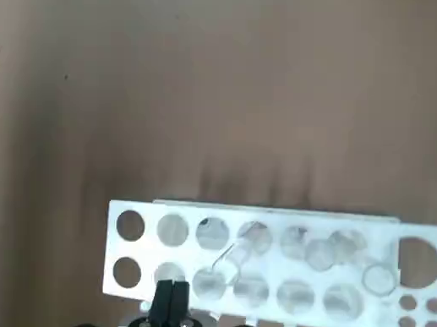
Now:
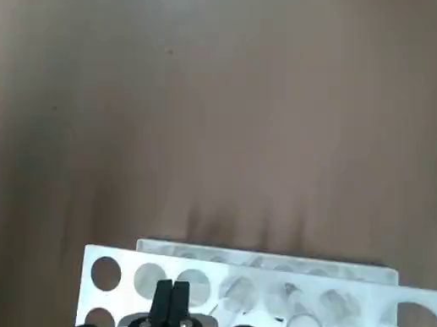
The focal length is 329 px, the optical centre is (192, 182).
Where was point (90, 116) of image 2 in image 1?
[101, 83]
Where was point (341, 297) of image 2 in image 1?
[347, 237]
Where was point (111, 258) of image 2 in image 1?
[134, 211]
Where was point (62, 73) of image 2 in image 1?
[70, 42]
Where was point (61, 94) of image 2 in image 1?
[71, 62]
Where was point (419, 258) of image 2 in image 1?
[419, 205]
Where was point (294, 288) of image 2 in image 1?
[305, 230]
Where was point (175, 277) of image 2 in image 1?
[195, 225]
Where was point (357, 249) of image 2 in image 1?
[361, 200]
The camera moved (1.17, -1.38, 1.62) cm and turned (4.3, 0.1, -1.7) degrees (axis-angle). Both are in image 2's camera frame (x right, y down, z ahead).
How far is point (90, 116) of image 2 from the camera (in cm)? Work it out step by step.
Match in image 1: (101, 83)
Lens distortion: small
Without the rotation = (101, 83) rotated by (-4.3, -0.1, 1.7) degrees = (105, 107)
Parallax in x = 105 - 90 = 15 px
Pixels from centre = 105 - 192 = -87 px
Depth = (focal length * move right - pixels from centre * move ahead) / parallax = (329 * 1.17 - (-87) * 1.62) / 15 = (384.93 - (-140.94)) / 15 = 525.87 / 15 = 35.1 cm
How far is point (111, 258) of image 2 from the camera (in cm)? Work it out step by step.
Match in image 1: (134, 211)
Lens distortion: small
Without the rotation = (134, 211) rotated by (-4.3, -0.1, 1.7) degrees = (132, 234)
Parallax in y = 234 - 258 = -24 px
Pixels from centre = 234 - 182 = 52 px
Depth = (focal length * move down - pixels from centre * move ahead) / parallax = (329 * (-1.38) - 52 * 1.62) / (-24) = (-454.02 - 84.24) / (-24) = -538.26 / (-24) = 22.4 cm
